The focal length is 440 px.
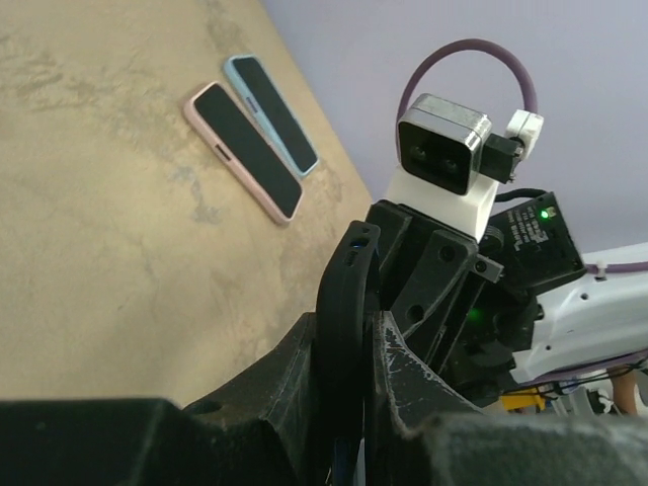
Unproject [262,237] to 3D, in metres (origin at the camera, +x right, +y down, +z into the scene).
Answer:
(-0.059, -0.005, 0.438)

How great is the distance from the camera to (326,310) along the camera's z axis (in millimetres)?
112

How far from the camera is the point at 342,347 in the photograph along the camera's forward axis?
4.15 inches

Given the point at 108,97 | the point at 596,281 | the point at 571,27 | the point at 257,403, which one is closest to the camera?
the point at 257,403

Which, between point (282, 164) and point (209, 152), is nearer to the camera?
point (209, 152)

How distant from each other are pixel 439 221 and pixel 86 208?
227mm

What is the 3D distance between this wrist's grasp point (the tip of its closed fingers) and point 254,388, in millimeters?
69

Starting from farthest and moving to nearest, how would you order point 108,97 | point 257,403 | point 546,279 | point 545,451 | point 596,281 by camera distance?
1. point 108,97
2. point 596,281
3. point 546,279
4. point 257,403
5. point 545,451

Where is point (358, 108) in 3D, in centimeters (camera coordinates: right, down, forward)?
(5.7, -21.2, 68.7)

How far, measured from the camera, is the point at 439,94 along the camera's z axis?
2.081ft

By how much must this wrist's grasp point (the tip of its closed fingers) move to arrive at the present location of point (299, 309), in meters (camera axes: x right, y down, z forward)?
(-0.032, 0.040, 0.293)

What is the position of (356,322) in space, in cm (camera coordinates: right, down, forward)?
(0.9, 2.0, 10.9)

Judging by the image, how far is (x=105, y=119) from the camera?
33.9cm

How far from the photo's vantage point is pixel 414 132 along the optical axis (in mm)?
209

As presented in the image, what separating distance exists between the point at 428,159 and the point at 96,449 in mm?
207

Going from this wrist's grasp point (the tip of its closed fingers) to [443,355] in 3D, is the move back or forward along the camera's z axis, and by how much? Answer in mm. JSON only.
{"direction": "forward", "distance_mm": 88}

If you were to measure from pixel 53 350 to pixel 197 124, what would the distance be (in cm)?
23.2

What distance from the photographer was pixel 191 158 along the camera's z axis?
0.398m

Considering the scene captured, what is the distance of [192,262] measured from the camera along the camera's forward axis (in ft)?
1.161

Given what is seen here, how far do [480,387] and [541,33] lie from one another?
47.0cm

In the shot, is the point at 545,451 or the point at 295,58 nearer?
the point at 545,451

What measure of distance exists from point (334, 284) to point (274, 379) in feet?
0.118

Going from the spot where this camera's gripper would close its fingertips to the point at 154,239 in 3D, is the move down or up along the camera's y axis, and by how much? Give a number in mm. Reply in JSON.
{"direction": "up", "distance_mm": 29}

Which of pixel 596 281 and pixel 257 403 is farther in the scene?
pixel 596 281

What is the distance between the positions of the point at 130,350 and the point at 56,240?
79mm

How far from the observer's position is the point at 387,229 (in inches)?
8.65

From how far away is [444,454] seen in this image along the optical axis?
0.030 metres
